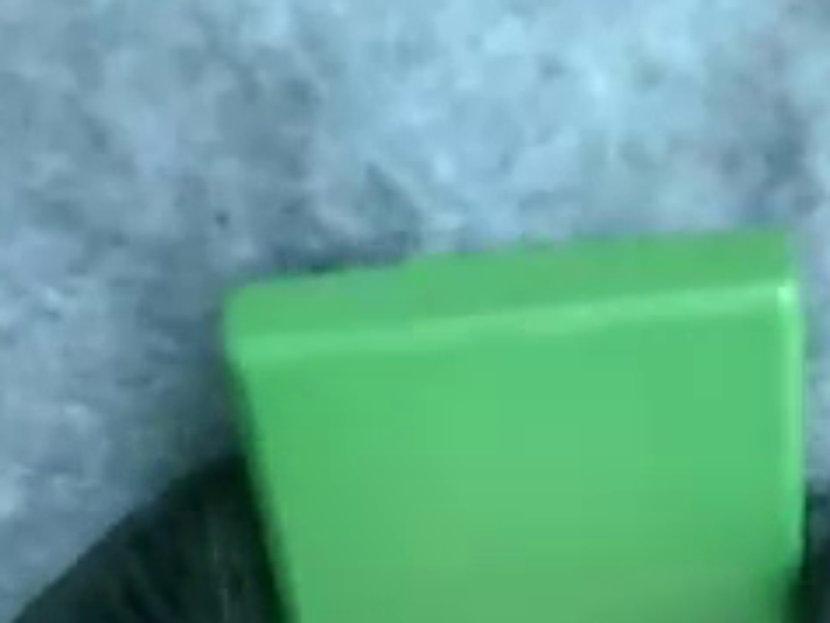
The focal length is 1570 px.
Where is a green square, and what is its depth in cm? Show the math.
Pixel: (530, 456)
Edge pixels: (265, 513), (801, 453)
Apparent size = sqrt((801 - 265)^2 + (513 - 453)^2) = 539 px
Real size ≈ 3.5 cm
Distance from the camera = focal length * real size / apparent size = 1570 * 3.5 / 539 = 10.2 cm
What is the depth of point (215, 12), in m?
0.11
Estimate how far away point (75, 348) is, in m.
0.12
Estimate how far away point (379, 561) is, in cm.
10.6
